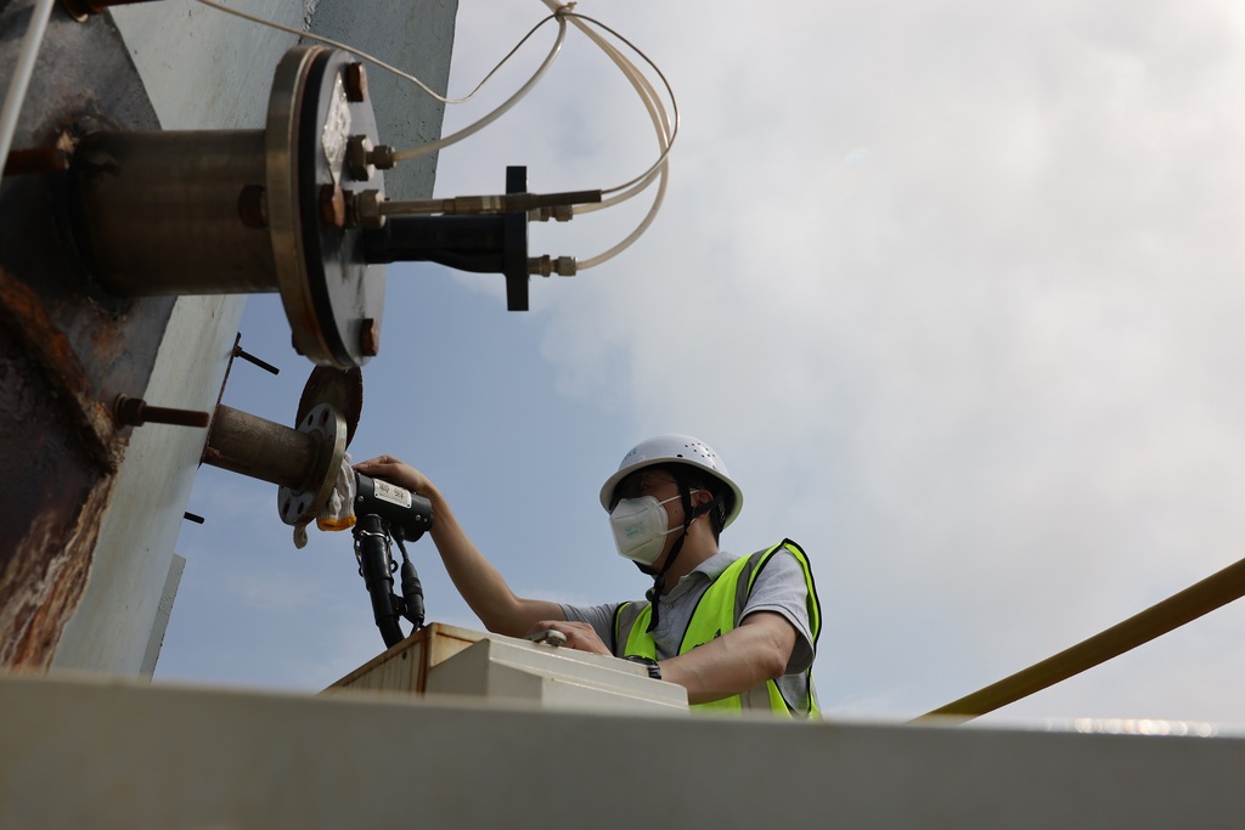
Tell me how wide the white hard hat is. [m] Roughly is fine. Looks like 0.2 m.
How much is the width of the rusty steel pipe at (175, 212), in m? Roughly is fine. About 0.2 m, judging by the image.
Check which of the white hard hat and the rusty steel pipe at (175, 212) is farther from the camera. the white hard hat
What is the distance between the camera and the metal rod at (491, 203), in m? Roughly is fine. Its depth is about 1.6 m.
